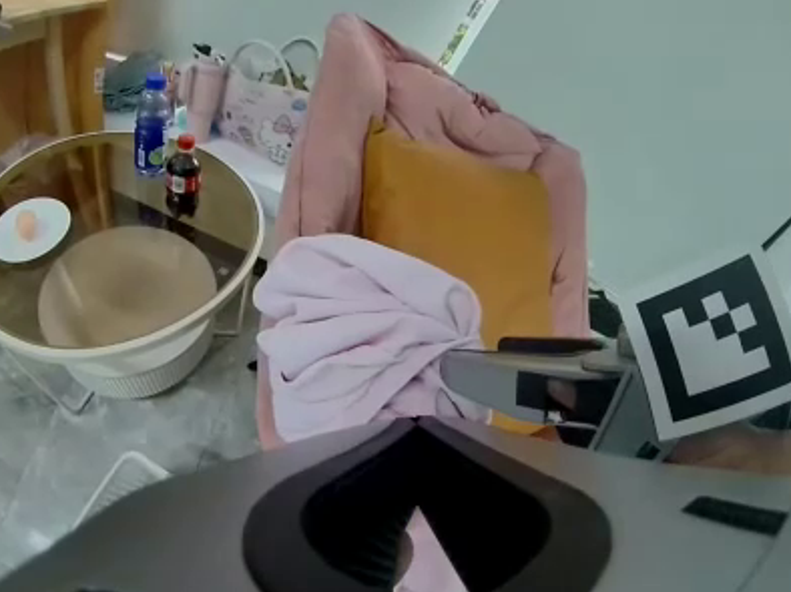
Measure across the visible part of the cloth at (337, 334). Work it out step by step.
Actual size ≈ 18.6 cm
Edges: (260, 343), (479, 318)
Size in the image = √((479 − 260)² + (343 − 318)²) = 220 px
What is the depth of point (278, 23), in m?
0.673
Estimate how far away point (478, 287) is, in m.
0.423
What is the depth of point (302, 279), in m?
0.247
